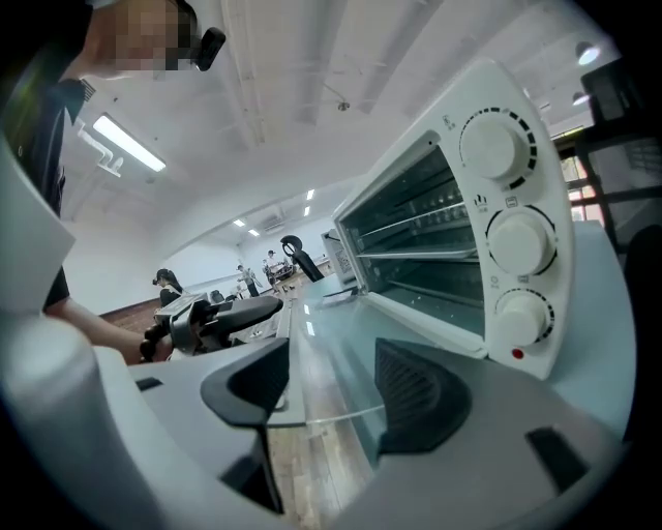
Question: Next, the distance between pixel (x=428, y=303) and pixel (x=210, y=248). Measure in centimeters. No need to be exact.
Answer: Approximately 607 cm.

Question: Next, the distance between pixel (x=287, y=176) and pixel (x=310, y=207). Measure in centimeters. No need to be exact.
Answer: Approximately 323 cm.

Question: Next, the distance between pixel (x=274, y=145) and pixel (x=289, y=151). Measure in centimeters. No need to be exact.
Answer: Approximately 33 cm.

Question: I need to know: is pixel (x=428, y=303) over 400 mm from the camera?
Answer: No.

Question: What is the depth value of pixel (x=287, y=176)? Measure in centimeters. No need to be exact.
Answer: Approximately 269 cm.

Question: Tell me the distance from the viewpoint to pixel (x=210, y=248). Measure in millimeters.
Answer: Approximately 4538 mm.

